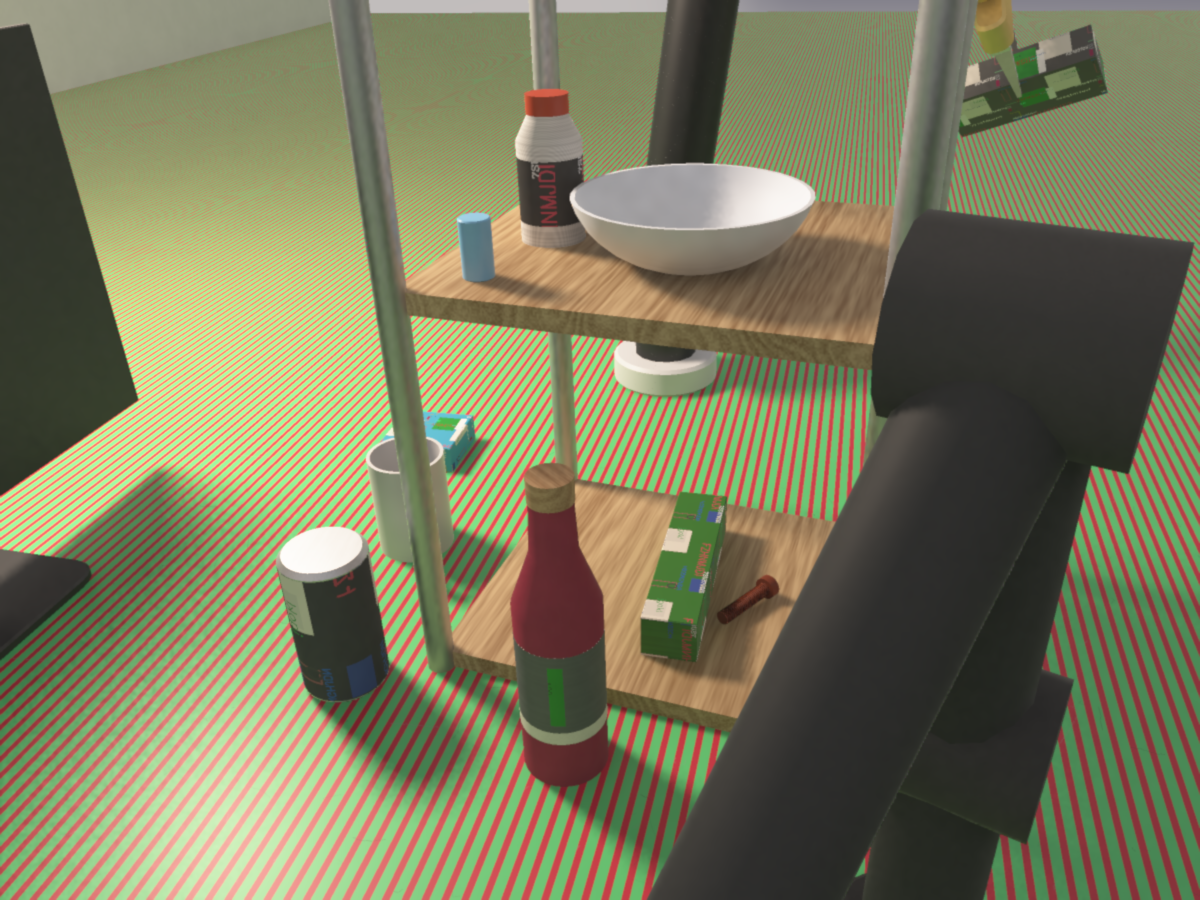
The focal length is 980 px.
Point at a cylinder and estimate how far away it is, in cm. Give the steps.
Pixel: (476, 247)
Edges: (473, 213), (479, 281)
Size in pixels = √((479 − 473)² + (281 − 213)²) = 68 px
Real size ≈ 4.3 cm
Depth = focal length × real size / size in pixels = 980 × 4.3 / 68 = 62.0 cm
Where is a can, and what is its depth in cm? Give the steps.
Pixel: (334, 613)
Edges: (317, 529), (351, 700)
Size in pixels = √((351 − 317)² + (700 − 529)²) = 174 px
Real size ≈ 13.2 cm
Depth = focal length × real size / size in pixels = 980 × 13.2 / 174 = 74.3 cm
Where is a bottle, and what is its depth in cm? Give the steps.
Pixel: (559, 639)
Edges: (512, 626), (603, 623)
Size in pixels = √((603 − 512)² + (626 − 623)²) = 91 px
Real size ≈ 5.7 cm
Depth = focal length × real size / size in pixels = 980 × 5.7 / 91 = 61.4 cm
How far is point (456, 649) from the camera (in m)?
0.776
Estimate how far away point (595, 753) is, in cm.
67.0
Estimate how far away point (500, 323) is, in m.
0.613
